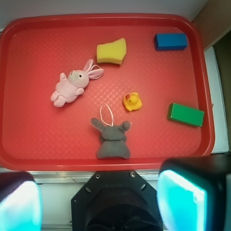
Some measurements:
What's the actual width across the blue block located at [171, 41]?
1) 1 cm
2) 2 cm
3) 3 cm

3)

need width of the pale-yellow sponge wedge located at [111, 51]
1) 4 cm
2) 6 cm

1)

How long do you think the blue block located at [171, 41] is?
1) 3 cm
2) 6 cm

2)

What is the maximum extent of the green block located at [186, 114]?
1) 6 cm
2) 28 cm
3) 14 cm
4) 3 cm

1)

